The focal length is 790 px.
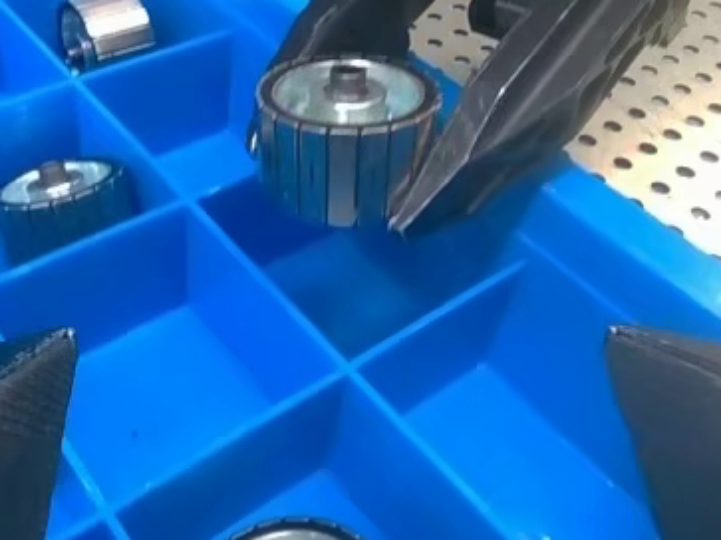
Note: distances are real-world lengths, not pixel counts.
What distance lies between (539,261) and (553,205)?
0.044ft

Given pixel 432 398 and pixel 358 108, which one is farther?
pixel 432 398

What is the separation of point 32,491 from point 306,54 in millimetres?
127

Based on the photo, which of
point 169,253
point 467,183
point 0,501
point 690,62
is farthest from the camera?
point 690,62

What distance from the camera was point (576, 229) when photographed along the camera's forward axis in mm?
167

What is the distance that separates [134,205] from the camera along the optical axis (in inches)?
7.91

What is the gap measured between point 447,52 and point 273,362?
20.3 centimetres

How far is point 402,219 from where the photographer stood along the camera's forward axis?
0.155 metres

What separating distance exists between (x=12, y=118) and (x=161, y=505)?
0.380 feet

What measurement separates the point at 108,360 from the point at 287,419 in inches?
2.25

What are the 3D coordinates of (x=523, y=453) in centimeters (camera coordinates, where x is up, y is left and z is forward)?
(-4.3, -3.7, 18.5)

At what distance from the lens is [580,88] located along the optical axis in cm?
15.6

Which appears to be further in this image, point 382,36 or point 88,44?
point 88,44

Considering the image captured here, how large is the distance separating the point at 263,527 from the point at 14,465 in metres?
0.075

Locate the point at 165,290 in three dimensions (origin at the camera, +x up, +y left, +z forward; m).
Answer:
(-0.005, 0.049, 0.192)

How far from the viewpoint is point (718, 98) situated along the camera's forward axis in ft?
1.171

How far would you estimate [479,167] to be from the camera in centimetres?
15.3

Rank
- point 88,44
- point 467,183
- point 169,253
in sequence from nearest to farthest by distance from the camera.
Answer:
point 467,183, point 169,253, point 88,44

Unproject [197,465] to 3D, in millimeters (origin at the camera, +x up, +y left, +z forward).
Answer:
(-37, 31, 143)

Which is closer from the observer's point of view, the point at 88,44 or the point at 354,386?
the point at 354,386

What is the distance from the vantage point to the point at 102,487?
16.5 centimetres

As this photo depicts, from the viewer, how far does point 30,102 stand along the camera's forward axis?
0.651 ft

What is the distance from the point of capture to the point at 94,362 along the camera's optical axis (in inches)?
7.27
